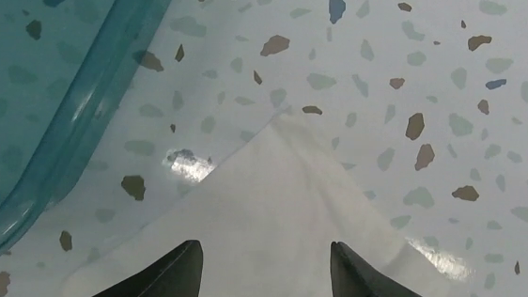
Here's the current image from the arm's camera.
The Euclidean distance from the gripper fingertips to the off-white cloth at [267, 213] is 10.6cm.
